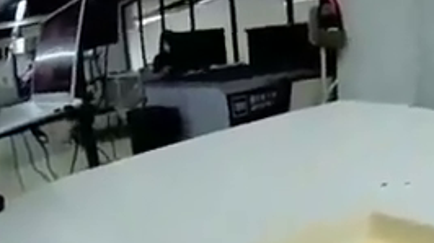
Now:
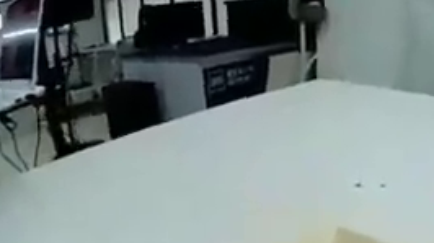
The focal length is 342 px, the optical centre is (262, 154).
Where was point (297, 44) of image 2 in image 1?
[318, 70]
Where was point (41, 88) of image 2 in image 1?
[78, 101]
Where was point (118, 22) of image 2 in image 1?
[139, 49]
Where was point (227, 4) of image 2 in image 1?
[248, 31]
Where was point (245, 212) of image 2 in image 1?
[281, 207]
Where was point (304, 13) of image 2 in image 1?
[324, 39]
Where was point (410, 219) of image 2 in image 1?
[433, 210]
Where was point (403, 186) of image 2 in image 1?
[426, 185]
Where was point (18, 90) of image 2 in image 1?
[56, 102]
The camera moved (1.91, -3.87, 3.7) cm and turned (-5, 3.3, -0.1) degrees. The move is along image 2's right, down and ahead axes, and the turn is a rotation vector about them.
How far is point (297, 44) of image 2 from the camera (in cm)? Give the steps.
Same point in image 1: (318, 70)
Lens distortion: small
Corrected for the turn = (318, 70) rotated by (5, -3.3, 0.1) degrees = (299, 38)
Disparity in y = 38 − 44 = -6 px, too small to triangulate
Depth by eye ≈ 261.3 cm
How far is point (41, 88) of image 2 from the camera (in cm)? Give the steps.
Same point in image 1: (78, 101)
Lens distortion: too large to triangulate
Depth by eye ≈ 58.1 cm
